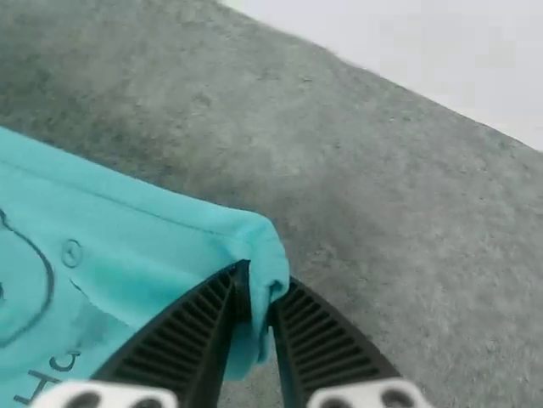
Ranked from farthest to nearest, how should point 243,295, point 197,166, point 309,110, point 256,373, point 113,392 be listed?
1. point 309,110
2. point 197,166
3. point 256,373
4. point 243,295
5. point 113,392

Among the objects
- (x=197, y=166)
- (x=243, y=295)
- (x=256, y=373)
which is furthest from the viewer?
(x=197, y=166)

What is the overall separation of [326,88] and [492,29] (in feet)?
0.44

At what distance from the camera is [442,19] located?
29.8 cm

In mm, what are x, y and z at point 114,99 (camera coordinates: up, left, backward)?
(72, 113, -263)

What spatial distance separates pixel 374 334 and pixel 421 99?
22.0 centimetres

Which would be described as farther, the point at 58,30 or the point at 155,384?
the point at 58,30

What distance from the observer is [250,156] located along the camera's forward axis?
0.936 feet

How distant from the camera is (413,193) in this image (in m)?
0.33

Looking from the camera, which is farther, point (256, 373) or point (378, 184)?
point (378, 184)

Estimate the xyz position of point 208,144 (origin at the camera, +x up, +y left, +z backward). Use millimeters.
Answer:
(44, 52, -277)

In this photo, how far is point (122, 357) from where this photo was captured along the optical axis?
8.4cm

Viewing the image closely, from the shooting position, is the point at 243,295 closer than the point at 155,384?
No

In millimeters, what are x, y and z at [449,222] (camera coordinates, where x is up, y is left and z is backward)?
(-15, -146, -332)

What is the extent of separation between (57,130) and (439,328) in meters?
0.31

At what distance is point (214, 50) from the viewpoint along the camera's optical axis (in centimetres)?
30.2

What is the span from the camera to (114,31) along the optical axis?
10.93 inches

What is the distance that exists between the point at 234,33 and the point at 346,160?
0.452ft

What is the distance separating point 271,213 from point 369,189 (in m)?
0.09

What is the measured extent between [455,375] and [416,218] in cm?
12.3

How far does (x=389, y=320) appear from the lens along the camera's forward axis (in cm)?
28.8

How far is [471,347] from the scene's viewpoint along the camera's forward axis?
1.003ft

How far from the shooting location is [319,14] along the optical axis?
320 mm
